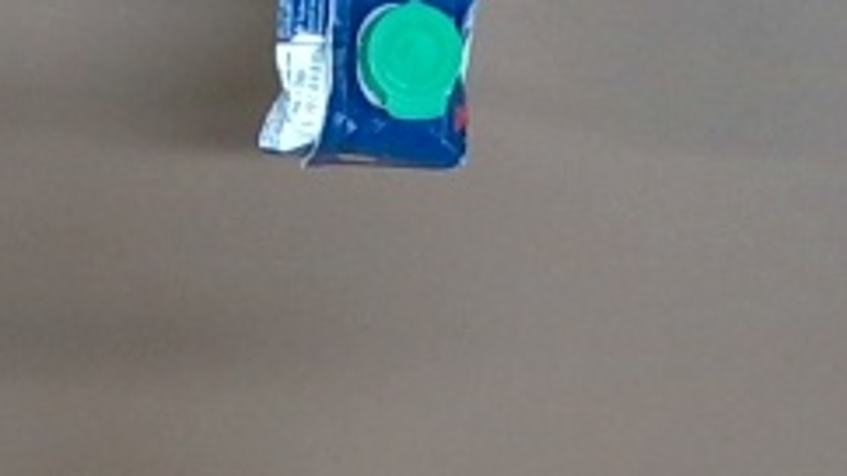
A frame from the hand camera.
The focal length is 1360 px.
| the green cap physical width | 3.2 cm |
